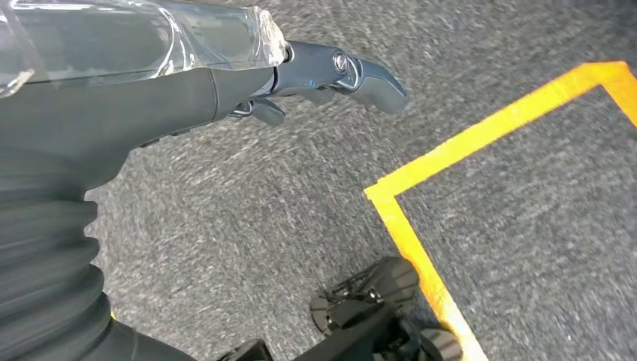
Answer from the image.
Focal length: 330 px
Of pixel [526, 202] and the grey floor at [248, 226], the camera is farther from the grey floor at [248, 226].
In the real scene, the grey floor at [248, 226] and pixel [505, 312] are separated by 473 millimetres, point to point.
The depth of pixel [511, 152] is 514 millimetres.
Between pixel [250, 131] and pixel [529, 133], the more distant from the lens is pixel [250, 131].
